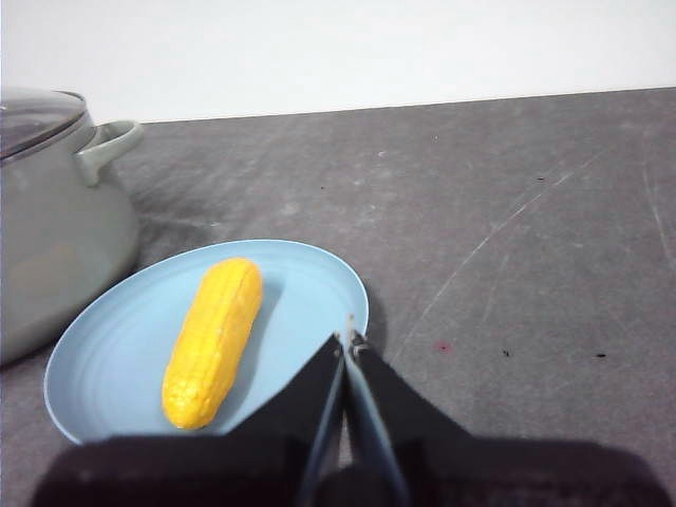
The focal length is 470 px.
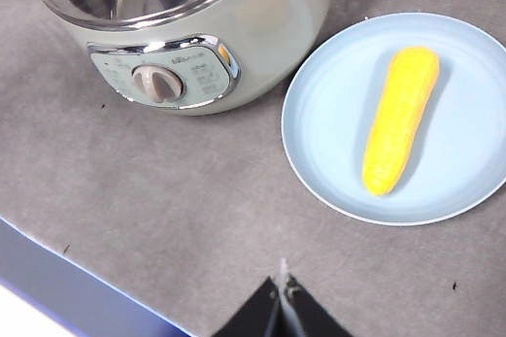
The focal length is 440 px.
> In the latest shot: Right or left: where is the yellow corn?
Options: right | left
right
